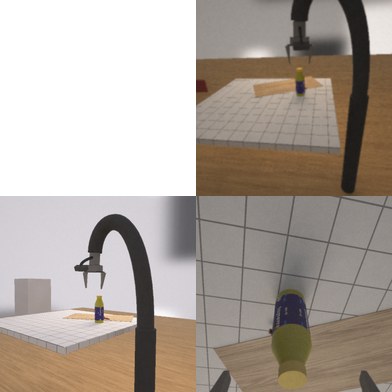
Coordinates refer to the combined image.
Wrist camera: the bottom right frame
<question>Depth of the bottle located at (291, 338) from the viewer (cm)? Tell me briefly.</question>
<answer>Estimated at 21.9 centimetres.</answer>
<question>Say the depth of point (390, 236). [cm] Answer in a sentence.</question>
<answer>The depth is 27.5 centimetres.</answer>
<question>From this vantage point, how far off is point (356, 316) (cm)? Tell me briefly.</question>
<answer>34.5 centimetres or so.</answer>
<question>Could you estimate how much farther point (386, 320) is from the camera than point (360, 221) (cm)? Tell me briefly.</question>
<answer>Around 8.8 centimetres deeper.</answer>
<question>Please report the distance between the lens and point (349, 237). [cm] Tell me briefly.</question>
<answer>Approximately 27.4 centimetres.</answer>
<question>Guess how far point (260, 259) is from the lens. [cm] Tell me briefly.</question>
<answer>Roughly 28.7 centimetres.</answer>
